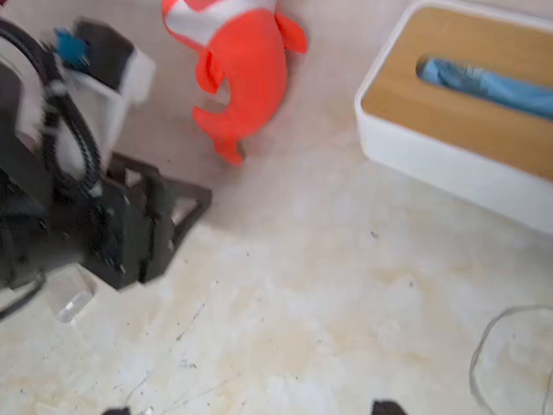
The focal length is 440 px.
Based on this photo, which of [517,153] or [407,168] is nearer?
[517,153]

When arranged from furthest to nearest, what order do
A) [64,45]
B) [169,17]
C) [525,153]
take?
[169,17]
[525,153]
[64,45]

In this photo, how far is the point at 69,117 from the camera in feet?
0.778

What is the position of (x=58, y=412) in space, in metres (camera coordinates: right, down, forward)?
(-0.188, 0.163, 0.371)

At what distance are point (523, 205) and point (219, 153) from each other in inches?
9.80

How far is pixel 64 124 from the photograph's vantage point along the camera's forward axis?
24.4 centimetres

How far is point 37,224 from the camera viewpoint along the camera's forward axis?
9.35 inches

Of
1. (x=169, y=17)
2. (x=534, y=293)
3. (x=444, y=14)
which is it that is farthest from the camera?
(x=169, y=17)

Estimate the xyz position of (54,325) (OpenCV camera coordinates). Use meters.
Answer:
(-0.210, 0.103, 0.405)

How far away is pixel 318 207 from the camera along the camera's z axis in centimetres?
39.5

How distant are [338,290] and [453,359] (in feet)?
0.303

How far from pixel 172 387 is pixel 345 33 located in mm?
361

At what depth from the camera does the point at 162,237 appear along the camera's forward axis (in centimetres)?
29.5

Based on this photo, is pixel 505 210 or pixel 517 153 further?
pixel 505 210

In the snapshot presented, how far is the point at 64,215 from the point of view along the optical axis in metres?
0.252

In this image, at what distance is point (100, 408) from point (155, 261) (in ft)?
0.511

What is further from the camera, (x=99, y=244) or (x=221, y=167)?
(x=221, y=167)

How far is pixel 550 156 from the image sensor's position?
0.308m

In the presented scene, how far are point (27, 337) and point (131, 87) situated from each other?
27.3 centimetres

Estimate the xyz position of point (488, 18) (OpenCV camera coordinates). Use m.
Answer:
(0.167, -0.141, 0.361)

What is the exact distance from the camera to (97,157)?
0.248m

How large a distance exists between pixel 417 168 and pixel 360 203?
0.175 ft

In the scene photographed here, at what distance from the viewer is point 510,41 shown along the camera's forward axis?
0.349 m
